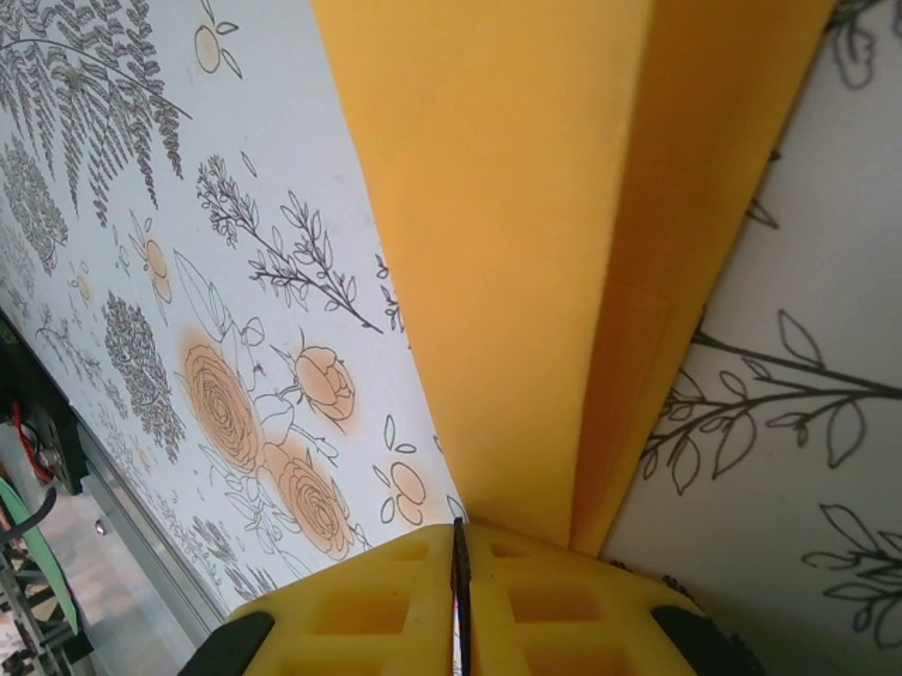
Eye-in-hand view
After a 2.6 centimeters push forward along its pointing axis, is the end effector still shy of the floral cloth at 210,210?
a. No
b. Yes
b. Yes
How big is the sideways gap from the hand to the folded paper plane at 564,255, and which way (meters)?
0.011 meters to the right
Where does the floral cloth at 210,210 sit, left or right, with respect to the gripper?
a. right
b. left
b. left
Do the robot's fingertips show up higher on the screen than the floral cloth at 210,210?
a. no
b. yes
a. no
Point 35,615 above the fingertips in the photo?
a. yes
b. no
b. no
